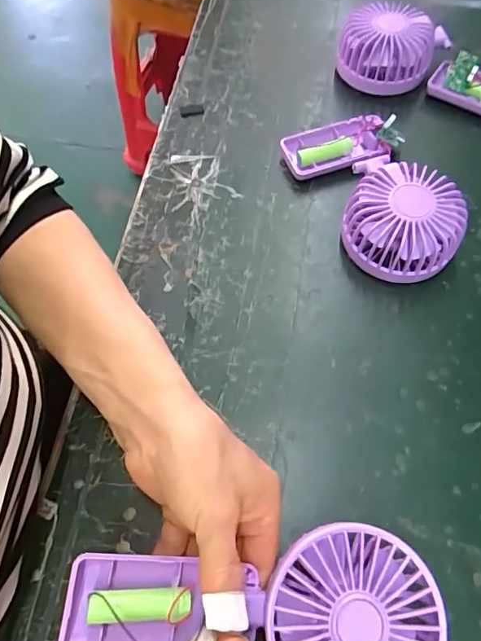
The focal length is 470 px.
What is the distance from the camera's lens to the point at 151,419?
235mm

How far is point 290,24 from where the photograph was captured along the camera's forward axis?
0.498 m

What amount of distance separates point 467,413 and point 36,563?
0.285 metres

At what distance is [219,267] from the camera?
36.7 cm

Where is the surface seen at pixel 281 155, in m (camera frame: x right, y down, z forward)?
(0.037, -0.145, 0.416)

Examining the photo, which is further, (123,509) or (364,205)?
(364,205)

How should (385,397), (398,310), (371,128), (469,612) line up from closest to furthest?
(469,612)
(385,397)
(398,310)
(371,128)

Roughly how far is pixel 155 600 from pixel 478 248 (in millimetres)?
331

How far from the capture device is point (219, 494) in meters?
0.219

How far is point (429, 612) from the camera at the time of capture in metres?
0.219

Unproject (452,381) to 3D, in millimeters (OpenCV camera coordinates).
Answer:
(146, 42, 313)

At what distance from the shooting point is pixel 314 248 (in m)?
0.369

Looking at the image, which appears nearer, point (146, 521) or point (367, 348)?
point (146, 521)

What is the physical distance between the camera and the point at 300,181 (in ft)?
1.315

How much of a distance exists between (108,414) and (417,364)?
20.7 cm

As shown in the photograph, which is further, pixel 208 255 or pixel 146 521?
pixel 208 255

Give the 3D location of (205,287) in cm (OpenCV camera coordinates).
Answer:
(-2.6, -2.5, 36.0)

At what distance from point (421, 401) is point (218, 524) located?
16.7 cm

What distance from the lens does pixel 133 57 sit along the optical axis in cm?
109.9

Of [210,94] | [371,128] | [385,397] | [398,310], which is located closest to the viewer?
[385,397]

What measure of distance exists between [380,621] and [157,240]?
29.8cm

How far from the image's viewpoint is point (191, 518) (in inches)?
8.60

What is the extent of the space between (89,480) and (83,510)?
1.8 cm
